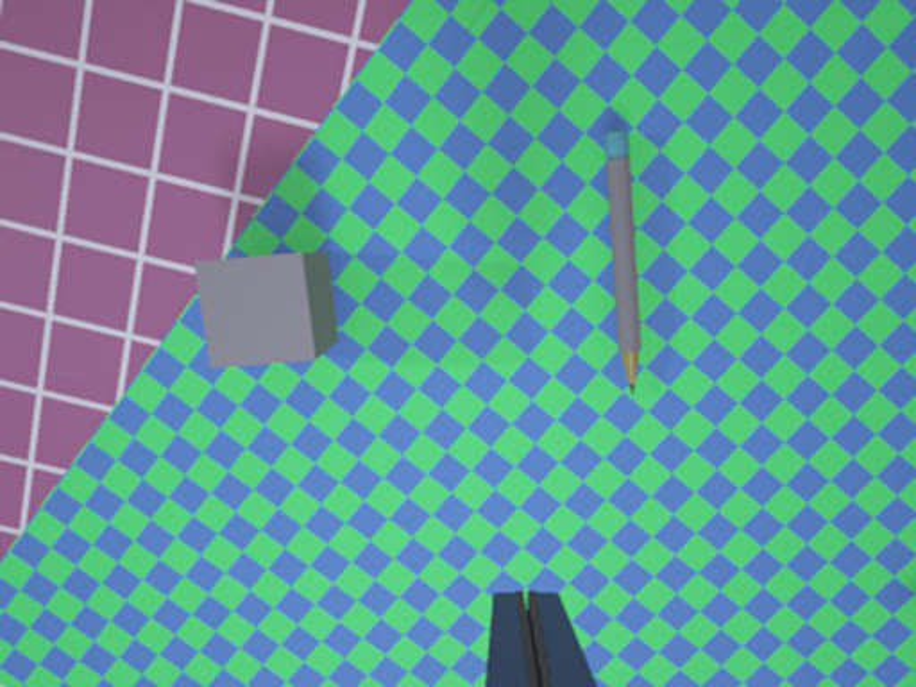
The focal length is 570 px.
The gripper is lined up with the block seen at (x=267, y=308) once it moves 3 inches to the left and 3 inches up.
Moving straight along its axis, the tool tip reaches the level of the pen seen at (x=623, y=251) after 3 inches.
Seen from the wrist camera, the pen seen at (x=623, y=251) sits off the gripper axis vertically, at 3 inches up.
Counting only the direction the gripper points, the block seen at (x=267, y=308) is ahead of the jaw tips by 2 inches.
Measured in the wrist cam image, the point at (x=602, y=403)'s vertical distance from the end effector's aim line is 1 inch up.
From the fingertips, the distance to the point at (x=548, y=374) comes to 4 inches.
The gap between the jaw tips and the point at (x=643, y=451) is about 4 inches.
